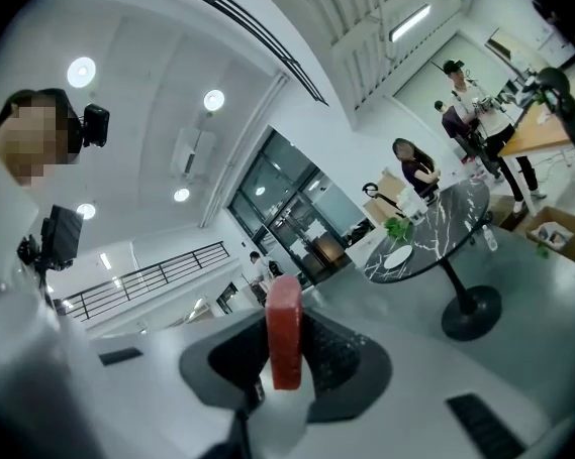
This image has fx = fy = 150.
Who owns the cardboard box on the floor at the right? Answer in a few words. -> Can't tell from the photo.
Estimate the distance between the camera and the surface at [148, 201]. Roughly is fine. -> approximately 4.4 metres
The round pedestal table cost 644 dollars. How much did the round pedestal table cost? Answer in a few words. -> 644 dollars
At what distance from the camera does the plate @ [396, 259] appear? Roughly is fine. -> approximately 0.6 metres
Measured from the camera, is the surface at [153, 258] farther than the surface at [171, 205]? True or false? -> false
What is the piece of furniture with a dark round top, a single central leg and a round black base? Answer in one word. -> Table
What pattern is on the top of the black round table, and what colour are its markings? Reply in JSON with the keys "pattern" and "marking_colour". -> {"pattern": "marble veining", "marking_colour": "white"}
